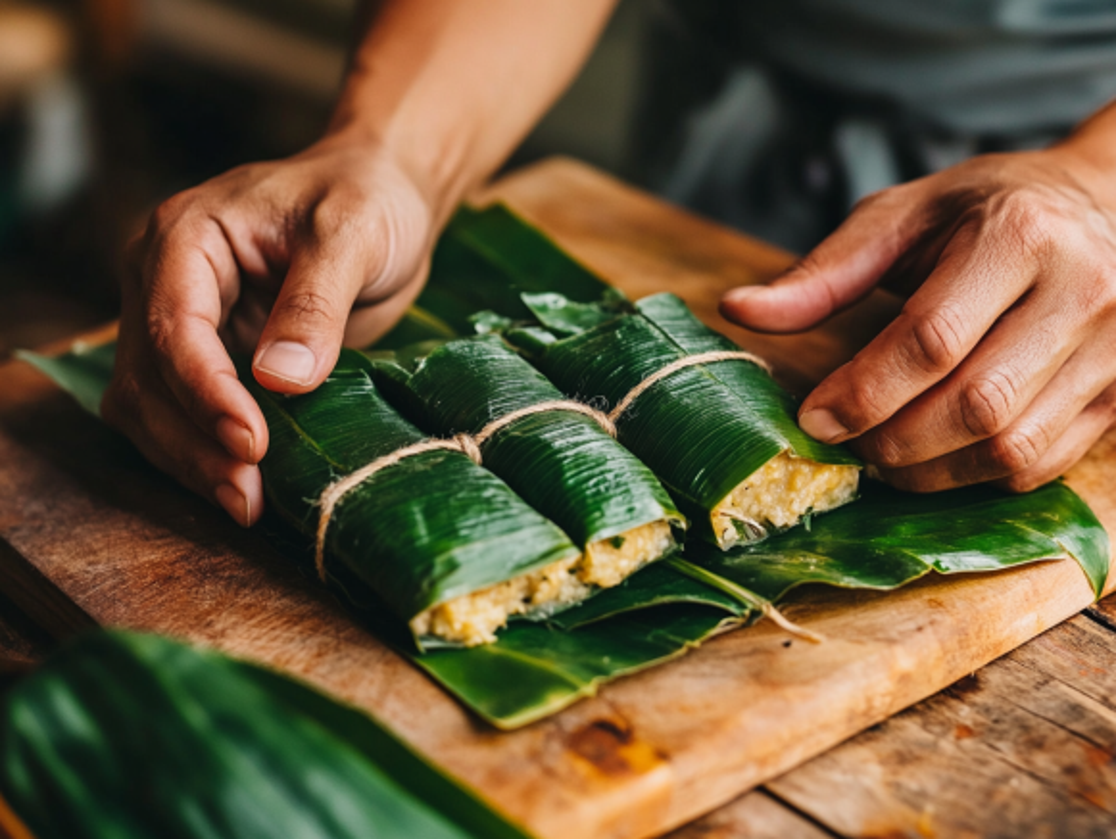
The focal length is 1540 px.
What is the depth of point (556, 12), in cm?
69.7
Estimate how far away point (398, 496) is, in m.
0.472
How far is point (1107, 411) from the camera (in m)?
0.545
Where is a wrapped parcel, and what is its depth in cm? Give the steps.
Pixel: (692, 413)
Edge pixels: (527, 294), (830, 509)
Size in the image = sqrt((830 - 527)**2 + (509 - 294)**2) = 372 px
Physical size ~ 12.5 cm
Distance = focal length * physical size / size in the image = 1540 * 12.5 / 372 = 51.7 cm
